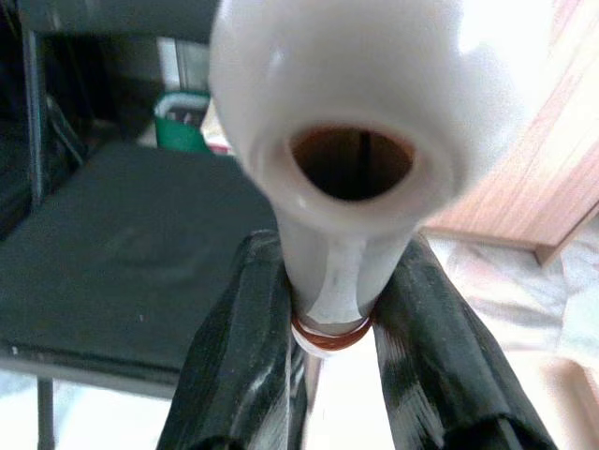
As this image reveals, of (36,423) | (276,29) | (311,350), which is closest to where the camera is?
(276,29)

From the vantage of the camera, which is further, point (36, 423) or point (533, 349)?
point (533, 349)

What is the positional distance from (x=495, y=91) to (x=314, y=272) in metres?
0.039

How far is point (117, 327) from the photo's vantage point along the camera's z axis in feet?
1.301

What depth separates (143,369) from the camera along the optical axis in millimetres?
371

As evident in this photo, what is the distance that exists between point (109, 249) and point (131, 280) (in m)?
0.060

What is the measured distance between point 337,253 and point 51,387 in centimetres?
74.5

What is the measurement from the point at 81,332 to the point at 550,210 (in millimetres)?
1015

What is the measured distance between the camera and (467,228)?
101.3 centimetres

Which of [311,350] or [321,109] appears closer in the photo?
[321,109]

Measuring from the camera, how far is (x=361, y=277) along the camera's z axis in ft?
0.210

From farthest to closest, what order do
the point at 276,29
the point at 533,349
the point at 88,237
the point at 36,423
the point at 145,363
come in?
the point at 533,349, the point at 36,423, the point at 88,237, the point at 145,363, the point at 276,29

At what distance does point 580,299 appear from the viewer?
102.0cm

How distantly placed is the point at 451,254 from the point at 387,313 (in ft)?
3.561

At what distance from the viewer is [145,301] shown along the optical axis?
421 mm

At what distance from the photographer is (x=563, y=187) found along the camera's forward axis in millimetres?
888

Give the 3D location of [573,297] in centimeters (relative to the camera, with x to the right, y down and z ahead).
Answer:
(72.7, 19.4, 102.2)

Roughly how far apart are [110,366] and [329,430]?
494mm

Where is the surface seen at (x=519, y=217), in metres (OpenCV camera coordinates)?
(0.552, -0.021, 0.967)

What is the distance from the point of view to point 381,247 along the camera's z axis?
0.060m

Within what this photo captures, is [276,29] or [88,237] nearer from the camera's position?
[276,29]

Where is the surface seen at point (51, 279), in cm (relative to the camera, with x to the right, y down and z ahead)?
(-28.4, 6.2, 42.9)

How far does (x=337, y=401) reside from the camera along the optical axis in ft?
2.490
